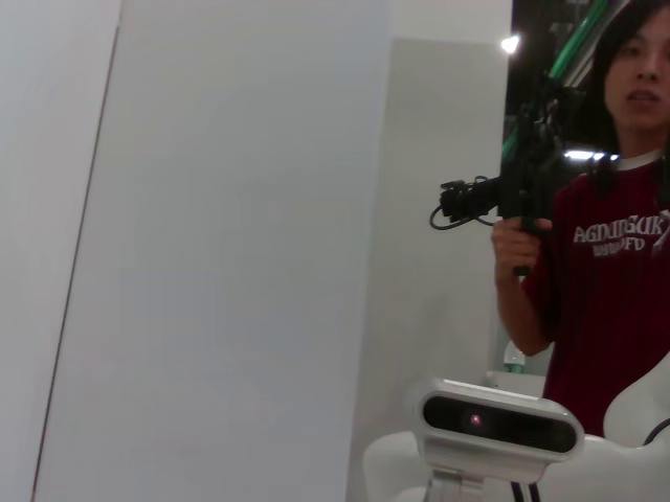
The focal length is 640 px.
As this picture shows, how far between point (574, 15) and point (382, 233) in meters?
3.527

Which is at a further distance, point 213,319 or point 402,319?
point 402,319

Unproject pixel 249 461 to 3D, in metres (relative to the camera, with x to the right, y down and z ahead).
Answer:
(-0.101, 0.268, 0.826)

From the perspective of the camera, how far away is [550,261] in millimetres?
1209

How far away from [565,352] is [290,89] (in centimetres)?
68.1

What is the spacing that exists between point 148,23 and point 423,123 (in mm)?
1344

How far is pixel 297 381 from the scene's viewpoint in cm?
85.0

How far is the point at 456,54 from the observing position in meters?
2.158

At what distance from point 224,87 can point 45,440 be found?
52.3 centimetres

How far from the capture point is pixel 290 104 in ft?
2.985

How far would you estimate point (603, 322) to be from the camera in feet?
3.565

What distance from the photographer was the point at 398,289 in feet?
6.675

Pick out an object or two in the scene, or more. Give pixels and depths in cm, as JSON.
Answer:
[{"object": "dark red shirt", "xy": [612, 271], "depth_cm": 109.0}]

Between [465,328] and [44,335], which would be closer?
[44,335]

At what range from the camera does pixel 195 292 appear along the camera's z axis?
854 mm

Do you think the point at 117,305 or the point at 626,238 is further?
the point at 626,238

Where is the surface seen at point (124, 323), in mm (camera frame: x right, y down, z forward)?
(-267, 91, 839)

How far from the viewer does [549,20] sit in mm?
4897
